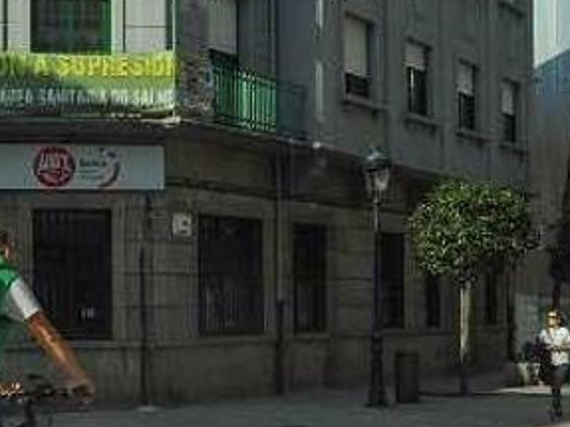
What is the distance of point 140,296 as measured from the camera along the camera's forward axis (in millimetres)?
22387

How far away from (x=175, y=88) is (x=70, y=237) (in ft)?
9.07

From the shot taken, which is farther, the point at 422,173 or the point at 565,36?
the point at 565,36

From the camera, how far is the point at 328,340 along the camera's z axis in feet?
87.5

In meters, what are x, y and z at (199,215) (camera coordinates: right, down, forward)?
(-1.34, 0.03, 23.54)

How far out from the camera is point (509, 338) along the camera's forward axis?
3400cm

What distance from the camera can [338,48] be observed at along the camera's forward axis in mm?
26222

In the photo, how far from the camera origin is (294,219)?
26054 millimetres

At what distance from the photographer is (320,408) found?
21801 mm

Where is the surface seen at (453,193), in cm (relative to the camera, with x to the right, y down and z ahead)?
(291, -34, 2532)

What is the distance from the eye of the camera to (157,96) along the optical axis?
22.1 metres

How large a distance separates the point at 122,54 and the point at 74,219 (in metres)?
2.59

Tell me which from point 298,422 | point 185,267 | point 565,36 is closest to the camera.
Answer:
point 298,422

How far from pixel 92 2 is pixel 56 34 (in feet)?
2.41

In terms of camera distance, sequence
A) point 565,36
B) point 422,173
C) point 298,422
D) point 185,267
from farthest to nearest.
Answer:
point 565,36
point 422,173
point 185,267
point 298,422

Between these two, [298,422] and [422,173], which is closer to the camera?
[298,422]

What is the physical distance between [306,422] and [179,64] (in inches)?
237

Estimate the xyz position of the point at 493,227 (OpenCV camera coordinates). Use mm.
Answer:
(3552, 238, 24962)

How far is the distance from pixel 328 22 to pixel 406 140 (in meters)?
4.06

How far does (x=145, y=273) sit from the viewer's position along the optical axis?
22.4 metres

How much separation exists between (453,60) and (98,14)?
1072 cm

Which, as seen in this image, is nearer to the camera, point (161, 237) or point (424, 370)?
point (161, 237)

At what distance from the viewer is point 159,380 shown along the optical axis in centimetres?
2238
